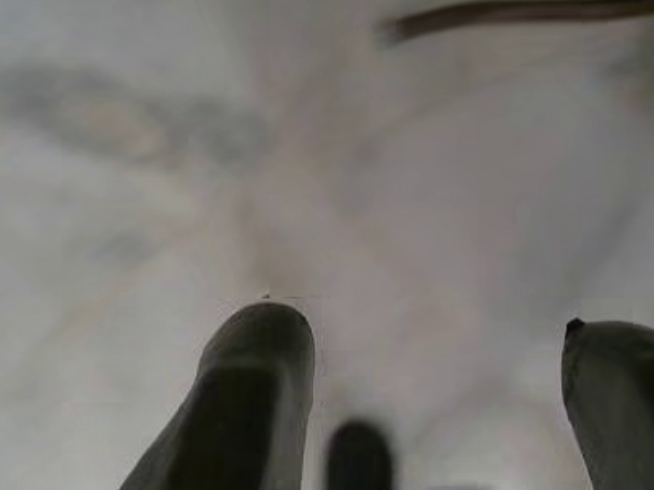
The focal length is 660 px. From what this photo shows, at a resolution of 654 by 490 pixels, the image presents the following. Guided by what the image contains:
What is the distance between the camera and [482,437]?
2.090ft

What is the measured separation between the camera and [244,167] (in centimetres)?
67.8

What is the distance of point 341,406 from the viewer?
635mm

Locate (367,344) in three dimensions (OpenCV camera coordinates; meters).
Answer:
(0.041, 0.099, 0.647)

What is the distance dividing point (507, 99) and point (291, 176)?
0.29 m

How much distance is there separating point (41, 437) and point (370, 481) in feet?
1.03

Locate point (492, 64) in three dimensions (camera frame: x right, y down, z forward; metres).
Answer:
(0.201, -0.219, 0.787)

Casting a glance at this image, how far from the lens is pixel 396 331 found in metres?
0.65

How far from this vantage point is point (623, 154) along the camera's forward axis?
77.6 cm

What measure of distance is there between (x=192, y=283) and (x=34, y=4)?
41.6cm

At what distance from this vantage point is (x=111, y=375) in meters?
0.64

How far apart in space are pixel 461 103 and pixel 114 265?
426 mm

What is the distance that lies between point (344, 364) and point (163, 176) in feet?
0.86

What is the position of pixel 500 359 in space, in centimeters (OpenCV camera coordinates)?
(17.8, 11.7, 65.8)

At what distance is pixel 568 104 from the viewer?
0.78 meters

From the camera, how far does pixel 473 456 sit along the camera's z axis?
63.3 centimetres

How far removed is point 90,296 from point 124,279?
0.04m

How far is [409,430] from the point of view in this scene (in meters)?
0.63
